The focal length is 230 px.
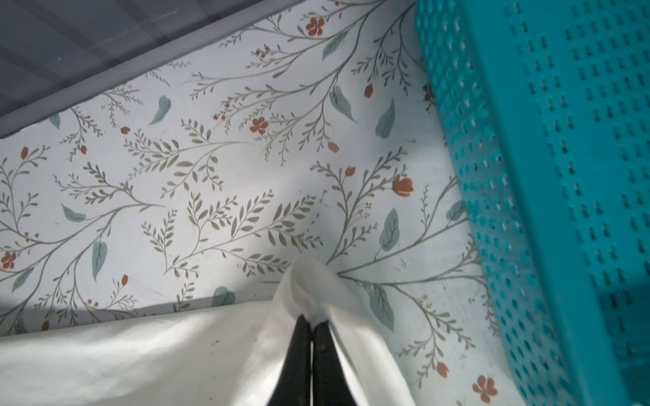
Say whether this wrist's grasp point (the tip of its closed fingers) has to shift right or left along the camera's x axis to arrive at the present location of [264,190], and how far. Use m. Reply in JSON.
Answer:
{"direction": "left", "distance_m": 0.040}

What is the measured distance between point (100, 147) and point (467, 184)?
0.305 meters

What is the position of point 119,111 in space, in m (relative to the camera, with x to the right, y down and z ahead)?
(-0.177, -0.074, 0.208)

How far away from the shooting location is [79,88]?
0.750 ft

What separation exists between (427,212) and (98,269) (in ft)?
0.931

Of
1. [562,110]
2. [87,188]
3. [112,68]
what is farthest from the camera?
[112,68]

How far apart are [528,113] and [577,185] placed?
149mm

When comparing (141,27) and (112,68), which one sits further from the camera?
(112,68)

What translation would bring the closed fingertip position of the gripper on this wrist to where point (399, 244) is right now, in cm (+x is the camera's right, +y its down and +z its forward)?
(6.8, -1.6, 8.4)

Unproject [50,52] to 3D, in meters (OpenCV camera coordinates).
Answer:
(-0.235, -0.122, 0.203)

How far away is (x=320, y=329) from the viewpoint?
8.2 cm

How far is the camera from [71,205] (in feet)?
0.679

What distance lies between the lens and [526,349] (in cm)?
12.6

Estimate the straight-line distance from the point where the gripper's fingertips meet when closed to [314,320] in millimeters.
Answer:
9

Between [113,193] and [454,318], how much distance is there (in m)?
0.300

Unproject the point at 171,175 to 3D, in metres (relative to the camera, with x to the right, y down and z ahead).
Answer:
(-0.124, -0.019, 0.200)

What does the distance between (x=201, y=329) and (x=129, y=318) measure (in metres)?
0.078

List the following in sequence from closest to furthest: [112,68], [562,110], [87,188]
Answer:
[562,110] → [87,188] → [112,68]

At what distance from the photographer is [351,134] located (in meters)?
0.187

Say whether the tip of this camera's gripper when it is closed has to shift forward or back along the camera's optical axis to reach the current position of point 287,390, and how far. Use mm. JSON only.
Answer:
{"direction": "back", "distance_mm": 35}

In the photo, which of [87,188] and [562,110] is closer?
[562,110]

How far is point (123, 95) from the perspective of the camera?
209 millimetres

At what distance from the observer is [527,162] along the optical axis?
0.076m

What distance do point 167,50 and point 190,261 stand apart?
7.43 inches

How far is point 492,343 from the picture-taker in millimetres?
168

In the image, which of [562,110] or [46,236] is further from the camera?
[46,236]

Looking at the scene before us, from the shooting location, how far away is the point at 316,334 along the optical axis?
8.0 centimetres
